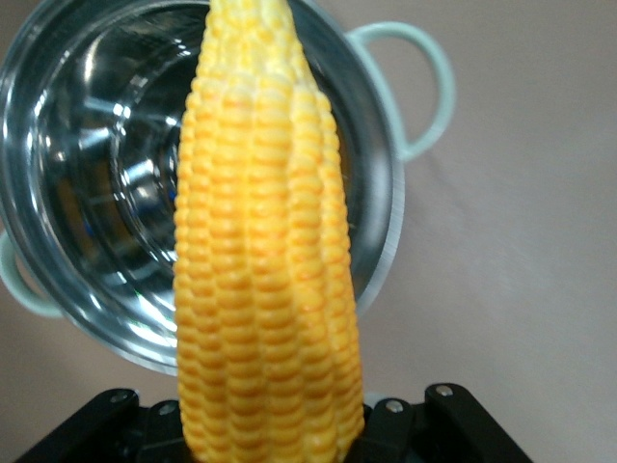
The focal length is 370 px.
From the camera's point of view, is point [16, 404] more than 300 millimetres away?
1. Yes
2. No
1. Yes
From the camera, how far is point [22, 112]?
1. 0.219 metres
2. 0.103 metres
1. 0.219 metres
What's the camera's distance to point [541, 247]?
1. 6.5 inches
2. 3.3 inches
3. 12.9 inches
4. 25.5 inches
3. 12.9 inches
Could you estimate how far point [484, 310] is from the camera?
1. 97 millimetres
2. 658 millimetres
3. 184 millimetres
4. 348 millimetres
4. 348 millimetres
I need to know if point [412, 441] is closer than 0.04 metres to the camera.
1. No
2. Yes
1. No
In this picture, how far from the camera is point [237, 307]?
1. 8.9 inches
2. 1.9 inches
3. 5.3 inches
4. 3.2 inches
4. 3.2 inches
